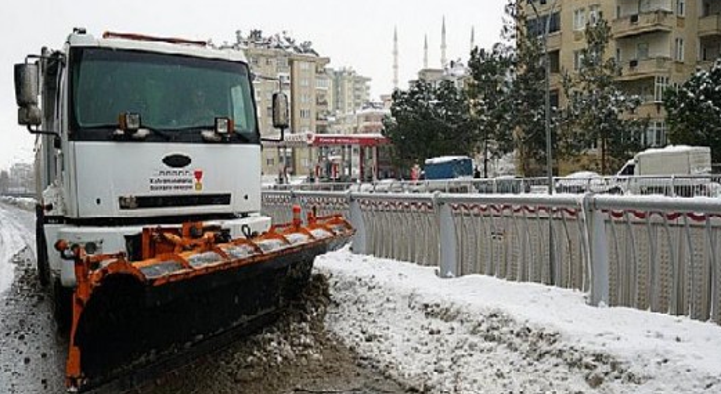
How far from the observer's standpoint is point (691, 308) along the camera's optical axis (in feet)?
18.2

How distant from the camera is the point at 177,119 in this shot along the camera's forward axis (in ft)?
22.1

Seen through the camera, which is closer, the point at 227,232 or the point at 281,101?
the point at 227,232

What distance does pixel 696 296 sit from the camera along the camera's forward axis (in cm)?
553

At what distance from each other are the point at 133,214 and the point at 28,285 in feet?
19.7

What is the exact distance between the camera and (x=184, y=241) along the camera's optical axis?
19.0 ft

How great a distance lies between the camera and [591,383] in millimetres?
4680

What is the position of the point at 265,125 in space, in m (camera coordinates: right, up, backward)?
(-1.58, 1.19, -10.84)

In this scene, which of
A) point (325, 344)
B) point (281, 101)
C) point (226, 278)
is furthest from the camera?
point (281, 101)

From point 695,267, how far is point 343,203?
6.95 m

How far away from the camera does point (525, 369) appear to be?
5152 millimetres

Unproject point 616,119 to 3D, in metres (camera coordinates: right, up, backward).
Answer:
(13.15, 3.98, -33.15)

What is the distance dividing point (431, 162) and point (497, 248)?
3258 centimetres

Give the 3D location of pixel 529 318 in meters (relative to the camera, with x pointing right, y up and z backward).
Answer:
(1.53, -1.10, -5.82)

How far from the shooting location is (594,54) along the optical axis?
3404 cm

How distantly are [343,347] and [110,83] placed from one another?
3.50 m

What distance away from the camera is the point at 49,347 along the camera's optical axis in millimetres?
6895

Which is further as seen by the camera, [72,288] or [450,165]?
[450,165]

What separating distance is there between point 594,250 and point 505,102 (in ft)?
106

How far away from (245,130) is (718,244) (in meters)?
4.87

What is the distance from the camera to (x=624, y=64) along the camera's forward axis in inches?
1705

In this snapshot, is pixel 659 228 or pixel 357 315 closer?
pixel 659 228

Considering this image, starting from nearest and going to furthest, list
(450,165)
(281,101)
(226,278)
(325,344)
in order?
1. (226,278)
2. (325,344)
3. (281,101)
4. (450,165)
